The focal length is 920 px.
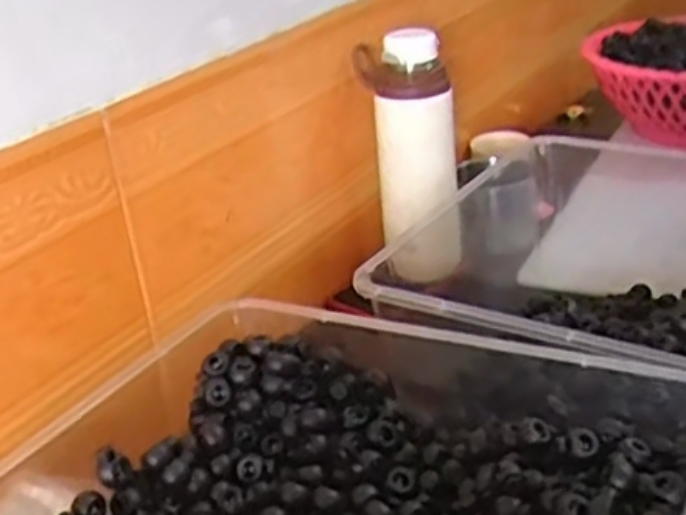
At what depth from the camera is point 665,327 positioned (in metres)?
0.63

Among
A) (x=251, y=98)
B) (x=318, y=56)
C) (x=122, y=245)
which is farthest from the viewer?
(x=318, y=56)

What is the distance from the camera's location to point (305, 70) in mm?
768

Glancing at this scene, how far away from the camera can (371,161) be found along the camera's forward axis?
2.740 feet

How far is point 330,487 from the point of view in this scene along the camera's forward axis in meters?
0.49

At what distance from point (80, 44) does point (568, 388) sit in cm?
39.1

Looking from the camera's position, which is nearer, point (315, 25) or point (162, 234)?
point (162, 234)

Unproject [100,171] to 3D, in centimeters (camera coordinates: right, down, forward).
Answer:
(-15.4, -5.4, 58.3)

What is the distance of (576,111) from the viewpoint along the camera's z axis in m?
1.22

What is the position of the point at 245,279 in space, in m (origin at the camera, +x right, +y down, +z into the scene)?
(-0.078, 0.017, 0.729)

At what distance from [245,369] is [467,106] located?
2.157 ft

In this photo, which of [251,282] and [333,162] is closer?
[251,282]

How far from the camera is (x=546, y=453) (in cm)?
48.1

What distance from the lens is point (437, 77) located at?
2.481ft

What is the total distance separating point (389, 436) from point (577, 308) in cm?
33.3

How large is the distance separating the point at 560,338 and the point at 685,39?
79.8 cm

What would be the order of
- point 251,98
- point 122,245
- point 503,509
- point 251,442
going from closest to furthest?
point 503,509, point 251,442, point 122,245, point 251,98

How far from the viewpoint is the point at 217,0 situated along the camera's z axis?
2.094 feet

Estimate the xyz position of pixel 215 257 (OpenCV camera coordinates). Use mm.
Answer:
(-96, 0, 687)

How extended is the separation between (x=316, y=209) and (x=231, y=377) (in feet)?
1.03

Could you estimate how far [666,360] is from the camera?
1.492 feet

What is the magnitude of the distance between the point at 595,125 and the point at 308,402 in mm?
829

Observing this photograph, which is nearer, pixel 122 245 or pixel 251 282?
pixel 122 245
